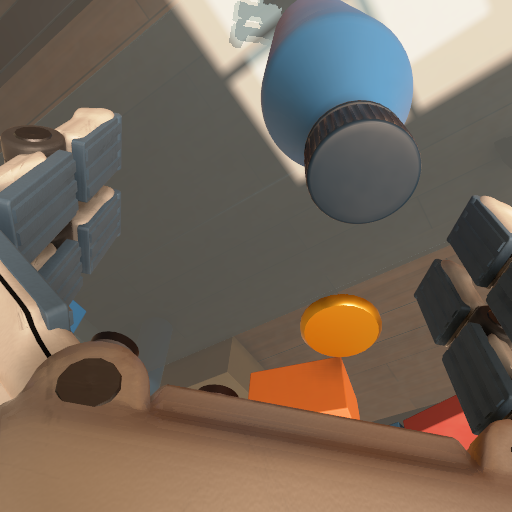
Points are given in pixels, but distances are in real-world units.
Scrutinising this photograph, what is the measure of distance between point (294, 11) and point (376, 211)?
17.8 cm

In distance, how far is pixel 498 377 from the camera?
11.0 cm

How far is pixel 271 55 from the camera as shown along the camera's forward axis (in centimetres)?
17.7

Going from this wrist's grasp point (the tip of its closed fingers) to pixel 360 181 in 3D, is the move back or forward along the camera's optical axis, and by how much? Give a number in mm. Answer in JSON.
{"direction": "back", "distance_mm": 35}

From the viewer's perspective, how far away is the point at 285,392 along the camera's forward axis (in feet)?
1.701

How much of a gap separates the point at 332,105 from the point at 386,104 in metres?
0.020

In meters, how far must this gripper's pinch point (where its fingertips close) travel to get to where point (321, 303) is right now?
0.339

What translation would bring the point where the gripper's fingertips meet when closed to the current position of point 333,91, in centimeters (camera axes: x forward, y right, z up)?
(-1.2, 1.6, 4.0)

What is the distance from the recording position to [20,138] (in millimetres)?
100

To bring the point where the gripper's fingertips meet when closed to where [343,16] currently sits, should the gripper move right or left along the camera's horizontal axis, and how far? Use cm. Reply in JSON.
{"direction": "right", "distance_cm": 2.4}

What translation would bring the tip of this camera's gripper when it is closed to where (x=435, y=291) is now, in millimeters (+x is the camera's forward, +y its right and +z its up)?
(1, 56, -29)

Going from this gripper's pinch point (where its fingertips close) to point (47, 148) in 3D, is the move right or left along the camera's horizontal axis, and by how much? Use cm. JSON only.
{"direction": "left", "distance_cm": 6.3}

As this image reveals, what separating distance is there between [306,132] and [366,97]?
2.3cm

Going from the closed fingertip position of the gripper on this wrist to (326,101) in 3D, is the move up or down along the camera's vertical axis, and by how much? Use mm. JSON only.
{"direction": "up", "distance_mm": 37}

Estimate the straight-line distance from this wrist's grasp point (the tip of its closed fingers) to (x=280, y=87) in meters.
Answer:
0.054

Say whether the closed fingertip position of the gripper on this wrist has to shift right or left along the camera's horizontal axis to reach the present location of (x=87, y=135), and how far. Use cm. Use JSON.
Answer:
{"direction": "left", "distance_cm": 5.8}

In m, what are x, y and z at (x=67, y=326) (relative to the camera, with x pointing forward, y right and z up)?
(0.064, -0.030, -0.011)

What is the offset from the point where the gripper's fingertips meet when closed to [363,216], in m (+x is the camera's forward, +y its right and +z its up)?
(-0.028, 0.021, -0.004)

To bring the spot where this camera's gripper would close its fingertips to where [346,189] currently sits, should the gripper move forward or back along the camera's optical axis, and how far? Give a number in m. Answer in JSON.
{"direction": "back", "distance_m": 0.033}

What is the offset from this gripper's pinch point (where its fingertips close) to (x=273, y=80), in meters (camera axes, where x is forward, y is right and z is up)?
(0.019, -0.003, 0.058)
